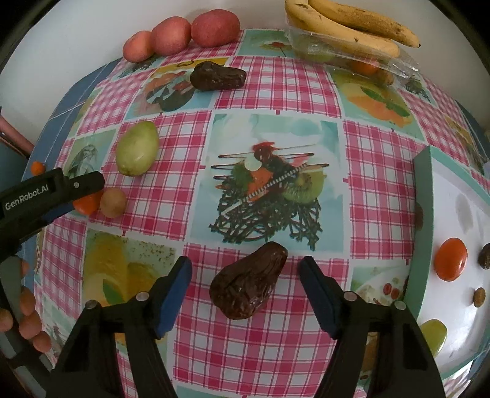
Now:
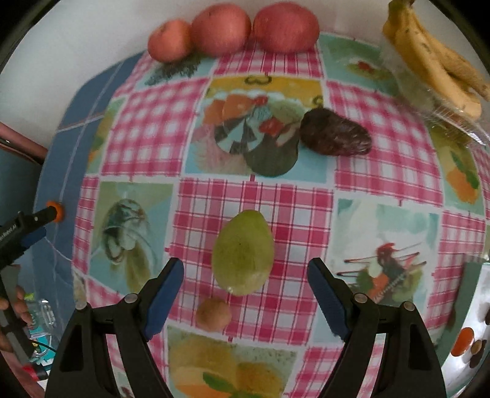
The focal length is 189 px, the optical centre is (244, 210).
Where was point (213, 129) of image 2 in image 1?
[147, 93]
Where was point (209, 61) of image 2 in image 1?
[161, 59]
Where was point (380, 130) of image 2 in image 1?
[268, 74]
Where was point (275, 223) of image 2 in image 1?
[168, 136]
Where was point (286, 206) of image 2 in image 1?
[177, 124]
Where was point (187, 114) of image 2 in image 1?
[136, 89]
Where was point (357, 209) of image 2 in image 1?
[231, 119]
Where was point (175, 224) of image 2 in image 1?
[111, 151]
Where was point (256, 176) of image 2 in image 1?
[163, 112]
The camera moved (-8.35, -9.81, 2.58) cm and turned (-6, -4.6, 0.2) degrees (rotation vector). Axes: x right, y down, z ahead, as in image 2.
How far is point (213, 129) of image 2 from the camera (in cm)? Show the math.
In image 1: (147, 93)
Lens distortion: too large to triangulate
Estimated depth ≈ 15.3 cm
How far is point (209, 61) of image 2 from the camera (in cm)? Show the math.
In image 1: (161, 59)
Lens distortion: too large to triangulate
Estimated depth ≈ 17.8 cm
